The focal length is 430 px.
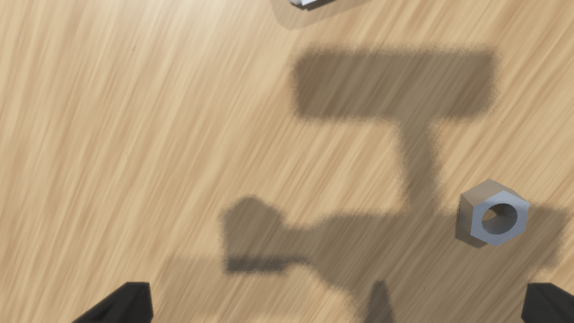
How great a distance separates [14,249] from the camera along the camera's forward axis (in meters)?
0.212

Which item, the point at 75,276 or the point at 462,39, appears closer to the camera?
the point at 462,39

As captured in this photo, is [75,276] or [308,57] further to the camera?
[75,276]

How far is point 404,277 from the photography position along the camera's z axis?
0.738 ft

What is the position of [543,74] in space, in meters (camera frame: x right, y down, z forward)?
(0.112, -0.038, 0.188)

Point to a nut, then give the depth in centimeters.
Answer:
(500, 223), 20.7 centimeters

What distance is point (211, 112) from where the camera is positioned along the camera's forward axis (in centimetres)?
19.0

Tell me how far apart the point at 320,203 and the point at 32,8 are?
0.148m

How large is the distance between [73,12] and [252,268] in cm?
14.2

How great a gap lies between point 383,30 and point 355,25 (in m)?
0.012

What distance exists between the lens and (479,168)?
20.4cm

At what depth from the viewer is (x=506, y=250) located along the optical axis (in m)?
0.221

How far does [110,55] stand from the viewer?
180 millimetres

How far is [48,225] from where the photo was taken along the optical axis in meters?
0.207

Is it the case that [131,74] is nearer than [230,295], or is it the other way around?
[131,74]

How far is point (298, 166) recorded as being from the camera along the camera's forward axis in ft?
0.657

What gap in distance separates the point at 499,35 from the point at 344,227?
0.110 m

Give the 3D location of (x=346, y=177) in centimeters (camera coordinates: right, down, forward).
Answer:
(2.8, 0.7, 20.3)
